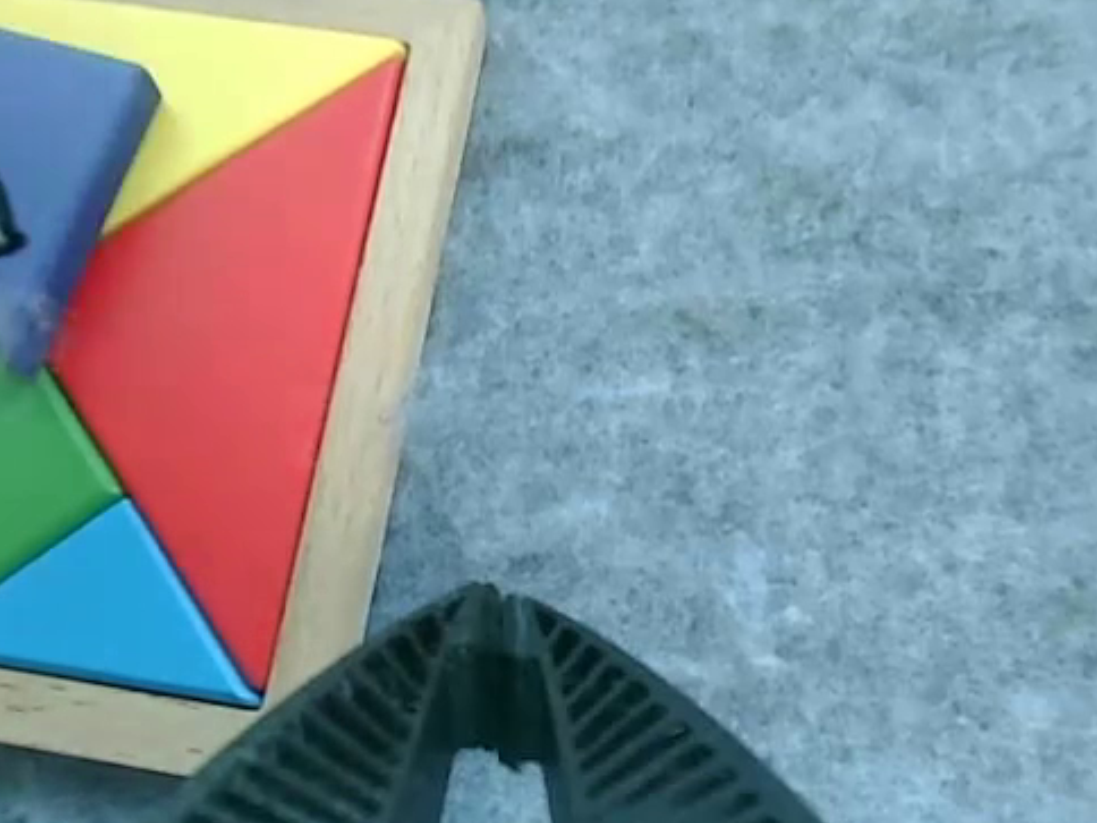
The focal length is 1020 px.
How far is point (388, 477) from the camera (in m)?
0.142
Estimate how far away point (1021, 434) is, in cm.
14.7
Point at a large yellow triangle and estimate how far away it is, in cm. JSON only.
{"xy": [230, 75], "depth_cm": 15.5}
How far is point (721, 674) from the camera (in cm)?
14.0
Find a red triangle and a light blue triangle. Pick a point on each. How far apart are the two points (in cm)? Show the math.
Red triangle: pixel (193, 359), depth ~ 14.4 cm
Light blue triangle: pixel (98, 613), depth ~ 13.5 cm
Gap in the image plane ~ 3.5 cm
Depth gap = 14.4 - 13.5 = 0.9 cm
Distance = sqrt(gap in the image plane**2 + depth gap**2) = sqrt(3.5**2 + 0.9**2) = 3.6 cm
